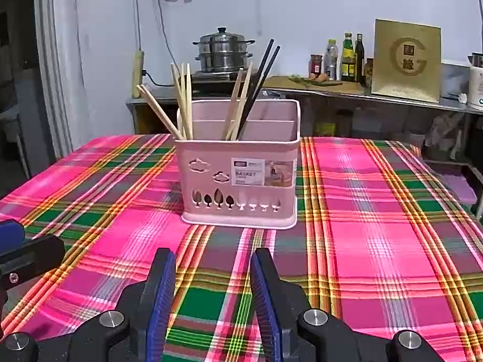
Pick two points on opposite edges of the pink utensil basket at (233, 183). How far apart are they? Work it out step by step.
Actual span ~ 13.9 cm
Edge pixels: (177, 160), (296, 164)
Span in the image = sqrt((296 - 177)**2 + (164 - 160)**2) = 119 px
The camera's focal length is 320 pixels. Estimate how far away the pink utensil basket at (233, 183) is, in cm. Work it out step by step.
Depth = focal length * actual span / span in the image = 320 * 13.9 / 119 = 37.4 cm
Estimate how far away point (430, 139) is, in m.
1.30
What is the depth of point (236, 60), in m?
1.45
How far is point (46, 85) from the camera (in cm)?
130.1
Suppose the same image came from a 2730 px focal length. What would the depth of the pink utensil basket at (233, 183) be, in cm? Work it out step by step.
Depth = focal length * actual span / span in the image = 2730 * 13.9 / 119 = 318.9 cm
